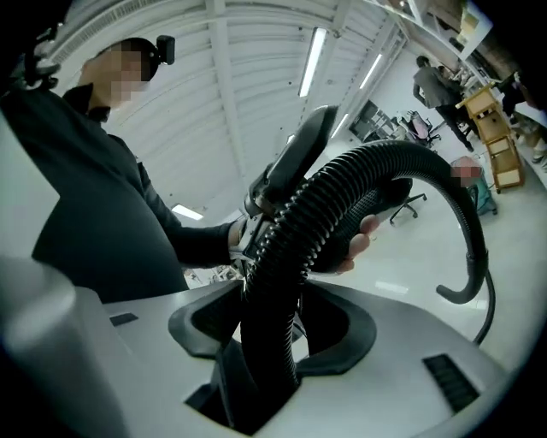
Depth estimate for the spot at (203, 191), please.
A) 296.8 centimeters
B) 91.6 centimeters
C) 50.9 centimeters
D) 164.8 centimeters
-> A
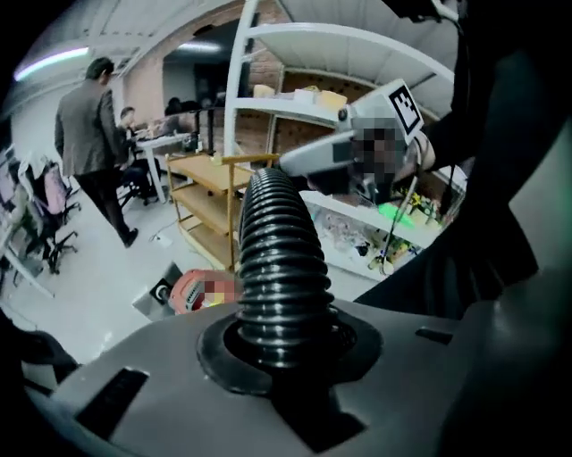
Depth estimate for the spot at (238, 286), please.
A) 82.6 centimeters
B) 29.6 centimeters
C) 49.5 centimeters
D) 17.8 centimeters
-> C
